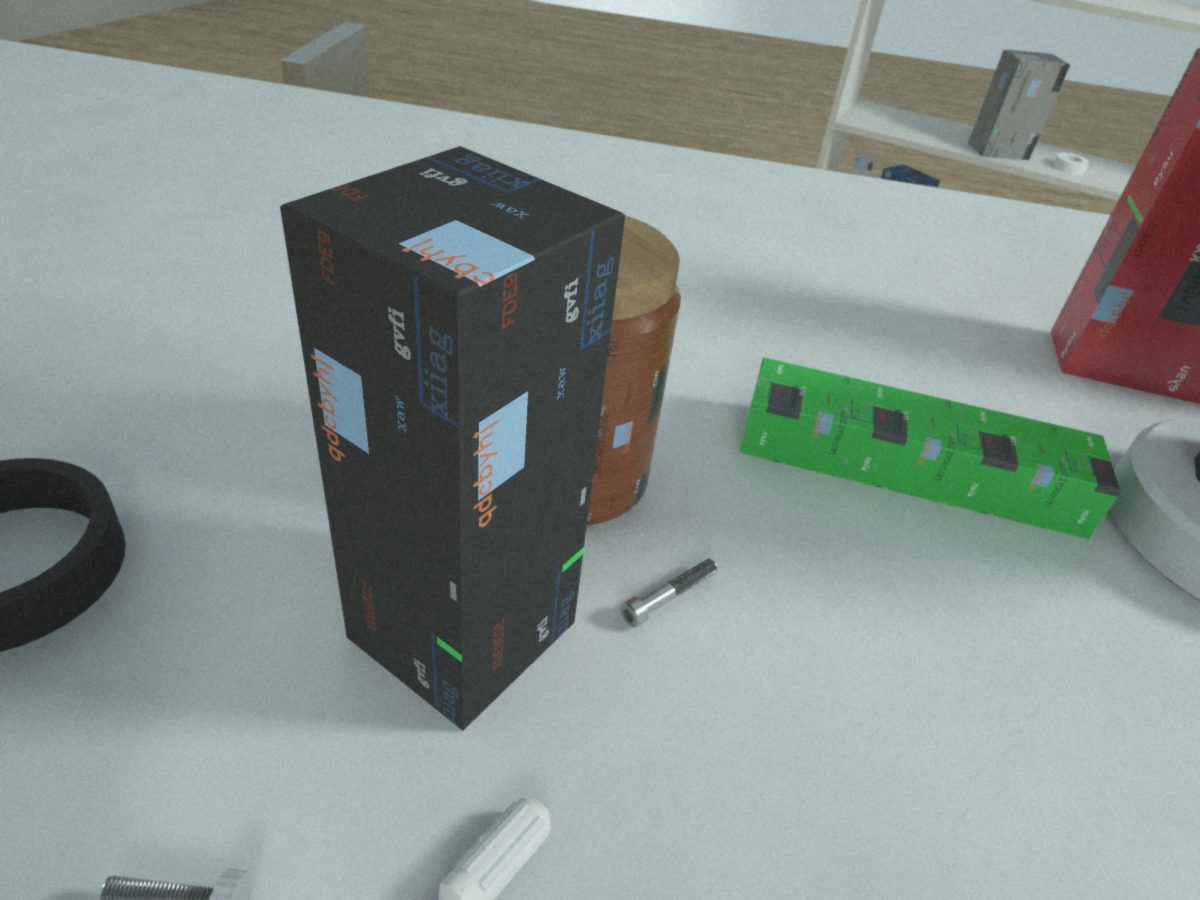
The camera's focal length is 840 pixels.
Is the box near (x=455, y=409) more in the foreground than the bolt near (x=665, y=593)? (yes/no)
Yes.
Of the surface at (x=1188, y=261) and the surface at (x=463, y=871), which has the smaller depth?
The surface at (x=463, y=871) is the nearer one.
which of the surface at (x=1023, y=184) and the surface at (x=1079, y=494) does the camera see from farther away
The farther one is the surface at (x=1023, y=184).
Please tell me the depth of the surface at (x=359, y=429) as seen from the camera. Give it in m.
Depth: 0.260 meters.
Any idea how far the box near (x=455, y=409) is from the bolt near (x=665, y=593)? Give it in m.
Estimated: 0.181 meters.
